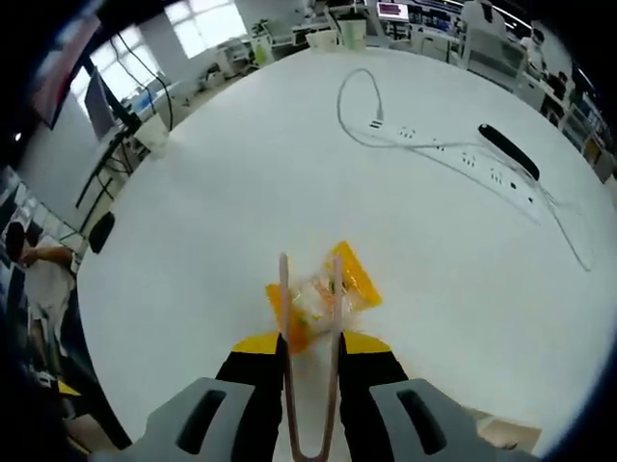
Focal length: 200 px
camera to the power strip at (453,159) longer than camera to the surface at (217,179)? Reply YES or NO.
NO
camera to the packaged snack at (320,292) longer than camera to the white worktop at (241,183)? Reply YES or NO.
NO
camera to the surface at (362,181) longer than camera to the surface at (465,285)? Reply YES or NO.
YES
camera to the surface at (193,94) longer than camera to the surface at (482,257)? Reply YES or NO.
YES
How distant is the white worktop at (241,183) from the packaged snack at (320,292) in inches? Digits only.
6.3
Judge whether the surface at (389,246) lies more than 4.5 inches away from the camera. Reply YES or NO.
YES
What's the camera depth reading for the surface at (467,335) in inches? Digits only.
4.3
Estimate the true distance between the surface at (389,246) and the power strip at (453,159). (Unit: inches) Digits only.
5.7
